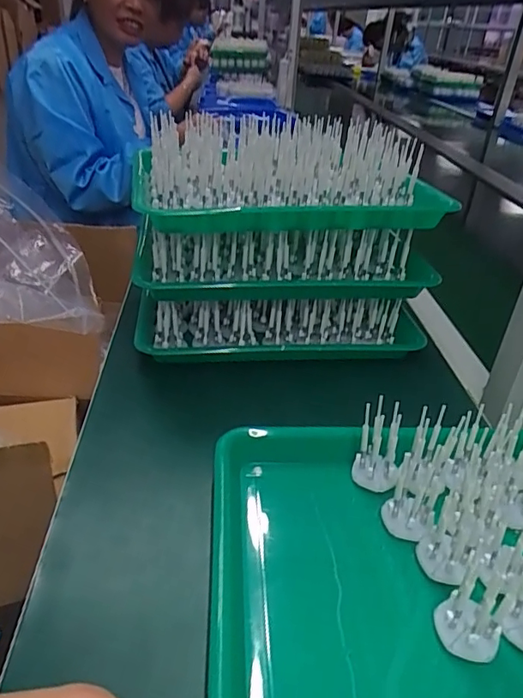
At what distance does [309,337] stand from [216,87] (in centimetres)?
228.2

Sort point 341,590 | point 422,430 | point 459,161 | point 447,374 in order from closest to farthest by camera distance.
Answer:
point 422,430 → point 341,590 → point 447,374 → point 459,161

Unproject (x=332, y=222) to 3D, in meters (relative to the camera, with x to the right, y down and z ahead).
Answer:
(0.070, -0.125, 0.510)

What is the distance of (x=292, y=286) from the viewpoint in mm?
535

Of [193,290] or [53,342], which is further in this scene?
[53,342]

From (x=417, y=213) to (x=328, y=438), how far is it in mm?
244

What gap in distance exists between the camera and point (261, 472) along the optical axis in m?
0.46

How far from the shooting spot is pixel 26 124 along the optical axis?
1.11 metres

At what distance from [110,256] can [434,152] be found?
1379mm

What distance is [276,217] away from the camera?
19.08 inches

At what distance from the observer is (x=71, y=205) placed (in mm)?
1157

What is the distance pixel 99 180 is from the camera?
1137 mm

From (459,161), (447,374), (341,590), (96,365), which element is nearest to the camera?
(341,590)

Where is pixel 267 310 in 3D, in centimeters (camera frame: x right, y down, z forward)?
(0.8, -4.6, 62.7)

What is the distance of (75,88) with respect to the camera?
43.77 inches

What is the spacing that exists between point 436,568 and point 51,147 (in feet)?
3.60

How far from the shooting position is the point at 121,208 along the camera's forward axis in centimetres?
112.9

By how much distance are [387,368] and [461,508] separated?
214 mm

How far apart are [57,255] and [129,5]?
75.8 centimetres

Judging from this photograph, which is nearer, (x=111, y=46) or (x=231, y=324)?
(x=231, y=324)

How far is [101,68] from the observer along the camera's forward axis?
1.15 m

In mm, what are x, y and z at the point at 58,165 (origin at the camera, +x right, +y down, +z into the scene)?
(-432, -392, 1103)
